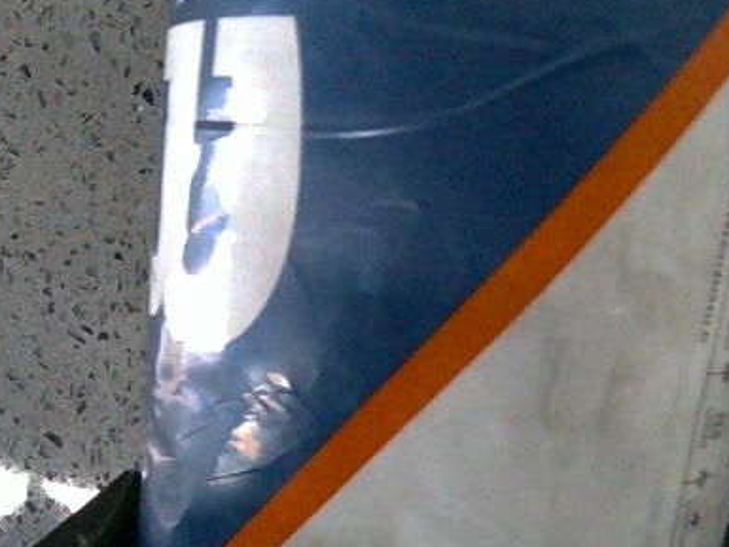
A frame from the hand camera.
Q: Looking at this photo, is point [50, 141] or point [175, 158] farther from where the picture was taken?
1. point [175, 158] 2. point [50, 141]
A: 2
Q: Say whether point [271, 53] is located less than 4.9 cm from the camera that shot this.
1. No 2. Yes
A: 1
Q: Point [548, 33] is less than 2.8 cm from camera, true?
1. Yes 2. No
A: 2
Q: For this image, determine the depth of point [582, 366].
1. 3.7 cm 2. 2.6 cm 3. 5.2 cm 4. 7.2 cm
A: 4
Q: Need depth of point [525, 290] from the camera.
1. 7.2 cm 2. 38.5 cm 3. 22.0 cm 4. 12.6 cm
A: 1
